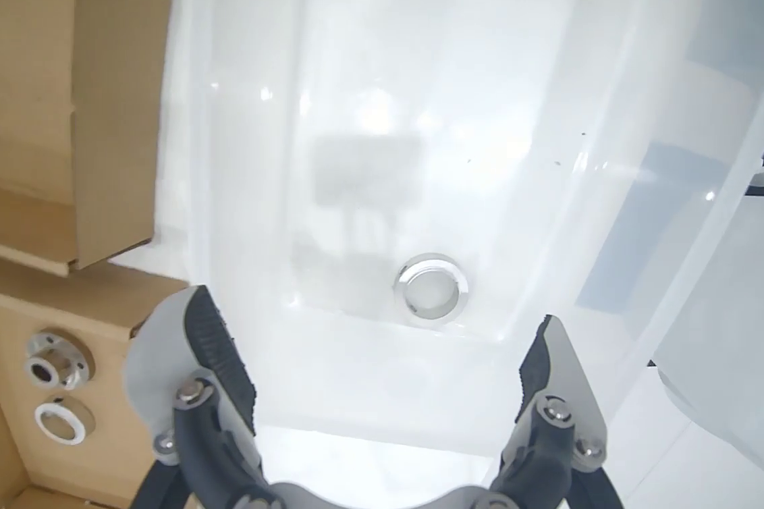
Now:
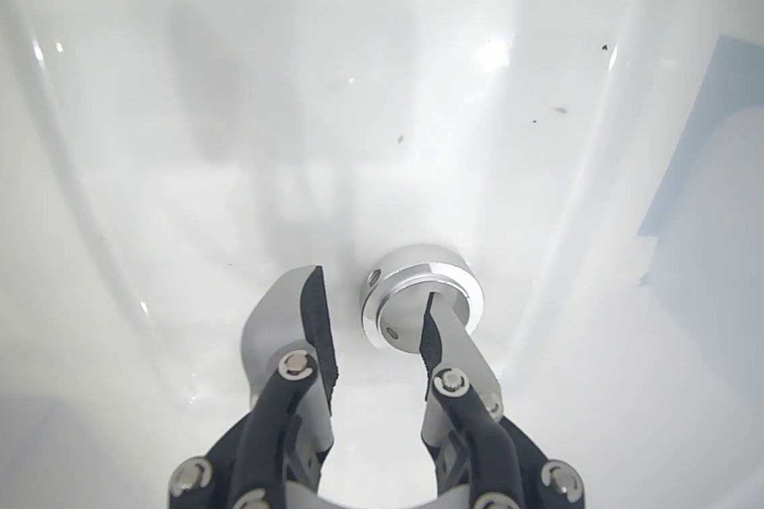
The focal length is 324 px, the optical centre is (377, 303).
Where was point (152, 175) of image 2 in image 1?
[333, 149]
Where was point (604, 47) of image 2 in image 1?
[583, 133]
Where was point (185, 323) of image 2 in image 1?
[310, 245]
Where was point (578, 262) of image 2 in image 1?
[561, 260]
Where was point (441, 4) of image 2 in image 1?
[503, 99]
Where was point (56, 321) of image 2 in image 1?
[229, 224]
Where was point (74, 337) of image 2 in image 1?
[234, 238]
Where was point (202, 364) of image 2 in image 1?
[306, 278]
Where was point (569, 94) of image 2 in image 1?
[562, 154]
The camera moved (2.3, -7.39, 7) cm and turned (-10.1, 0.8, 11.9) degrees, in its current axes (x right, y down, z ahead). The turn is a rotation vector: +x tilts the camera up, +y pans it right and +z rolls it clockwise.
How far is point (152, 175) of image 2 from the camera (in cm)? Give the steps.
Same point in image 1: (333, 149)
Lens distortion: too large to triangulate
Depth by eye ~ 10.1 cm
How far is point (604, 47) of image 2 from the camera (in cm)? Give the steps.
Same point in image 1: (583, 133)
Lens distortion: too large to triangulate
Depth by eye ~ 9.1 cm
